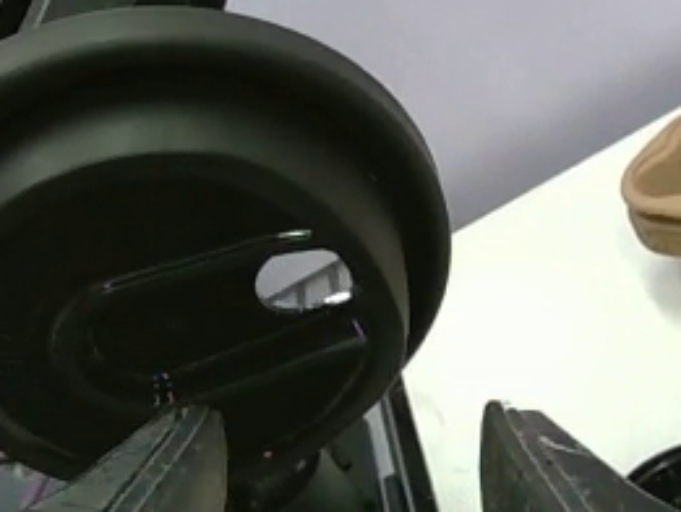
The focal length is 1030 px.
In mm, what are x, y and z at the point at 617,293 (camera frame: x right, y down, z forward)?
(164, 23, 606)

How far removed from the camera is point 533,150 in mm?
778

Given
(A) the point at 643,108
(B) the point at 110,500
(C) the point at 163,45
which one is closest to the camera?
(B) the point at 110,500

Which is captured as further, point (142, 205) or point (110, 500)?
point (142, 205)

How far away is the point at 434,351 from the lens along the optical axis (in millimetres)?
659

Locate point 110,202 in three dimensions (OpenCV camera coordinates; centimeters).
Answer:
(-3.0, -0.7, 13.5)

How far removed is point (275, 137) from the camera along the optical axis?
0.131 meters

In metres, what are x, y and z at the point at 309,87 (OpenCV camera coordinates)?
(-0.004, -0.022, 0.134)

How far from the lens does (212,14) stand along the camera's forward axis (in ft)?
0.437

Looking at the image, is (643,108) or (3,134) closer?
(3,134)

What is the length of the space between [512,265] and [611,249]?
0.070 meters

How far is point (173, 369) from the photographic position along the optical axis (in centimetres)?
16.0

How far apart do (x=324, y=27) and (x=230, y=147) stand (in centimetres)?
61.1

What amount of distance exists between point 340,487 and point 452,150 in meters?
0.323

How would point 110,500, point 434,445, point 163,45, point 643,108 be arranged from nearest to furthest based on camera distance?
point 110,500
point 163,45
point 434,445
point 643,108

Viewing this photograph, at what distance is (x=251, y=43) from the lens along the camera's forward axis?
13.1 centimetres

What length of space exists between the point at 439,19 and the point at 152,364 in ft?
1.980

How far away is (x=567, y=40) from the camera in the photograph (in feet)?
2.428

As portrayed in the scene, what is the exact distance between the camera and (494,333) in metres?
0.640

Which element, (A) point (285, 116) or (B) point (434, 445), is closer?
(A) point (285, 116)

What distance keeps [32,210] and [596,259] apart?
1.800 feet

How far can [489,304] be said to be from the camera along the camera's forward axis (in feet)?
2.192

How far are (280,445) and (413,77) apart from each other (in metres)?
0.598
